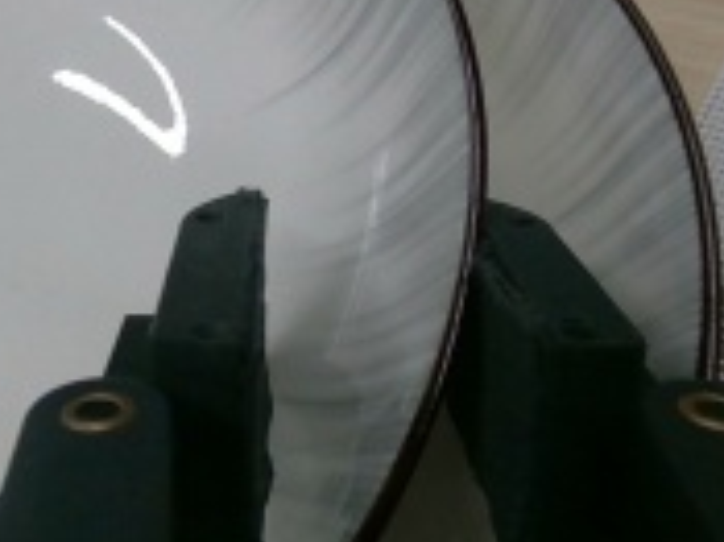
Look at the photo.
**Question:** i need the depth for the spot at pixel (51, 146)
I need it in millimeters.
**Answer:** Looks like 160 mm.

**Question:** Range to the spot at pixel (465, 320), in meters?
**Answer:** The spot at pixel (465, 320) sits about 0.09 m away.

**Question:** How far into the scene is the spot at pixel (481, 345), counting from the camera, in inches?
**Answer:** Maybe 3 in.

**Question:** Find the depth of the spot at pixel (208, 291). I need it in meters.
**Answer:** It's 0.08 m away.

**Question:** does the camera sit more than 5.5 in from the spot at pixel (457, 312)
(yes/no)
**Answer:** No

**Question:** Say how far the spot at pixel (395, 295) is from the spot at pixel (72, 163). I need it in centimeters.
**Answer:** Looks like 8 cm.

